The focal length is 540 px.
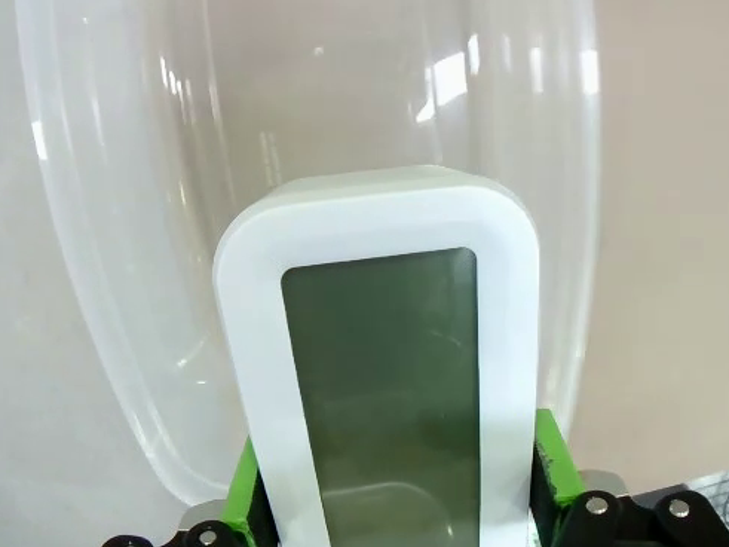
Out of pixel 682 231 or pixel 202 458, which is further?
pixel 682 231

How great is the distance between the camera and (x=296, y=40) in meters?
0.265

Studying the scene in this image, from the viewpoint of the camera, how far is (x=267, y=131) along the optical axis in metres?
0.284

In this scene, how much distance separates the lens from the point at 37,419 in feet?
1.230

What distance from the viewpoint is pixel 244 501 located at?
0.112 meters

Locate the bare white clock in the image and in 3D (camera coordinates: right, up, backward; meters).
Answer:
[377, 421], at (0.003, -0.032, -0.112)

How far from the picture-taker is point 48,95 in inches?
6.99

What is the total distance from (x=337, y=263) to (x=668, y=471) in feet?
1.466

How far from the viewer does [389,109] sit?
280mm

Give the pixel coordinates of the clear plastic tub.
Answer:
(104, 256)

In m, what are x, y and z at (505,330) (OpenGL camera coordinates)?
(0.029, -0.012, -0.108)

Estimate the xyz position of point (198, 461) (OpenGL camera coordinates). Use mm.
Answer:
(-89, -100, -266)

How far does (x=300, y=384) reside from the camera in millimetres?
109

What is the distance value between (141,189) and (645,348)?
34.0 centimetres

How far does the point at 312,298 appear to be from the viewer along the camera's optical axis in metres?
0.104

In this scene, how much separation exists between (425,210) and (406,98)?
197 mm

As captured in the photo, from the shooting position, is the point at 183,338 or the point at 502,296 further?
the point at 183,338

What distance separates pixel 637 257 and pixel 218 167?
0.262 metres

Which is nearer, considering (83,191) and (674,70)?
(83,191)
